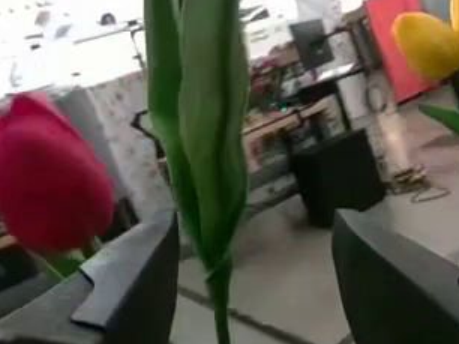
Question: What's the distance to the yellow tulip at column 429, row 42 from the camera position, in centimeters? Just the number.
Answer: 29.0

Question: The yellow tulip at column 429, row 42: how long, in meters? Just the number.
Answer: 0.045

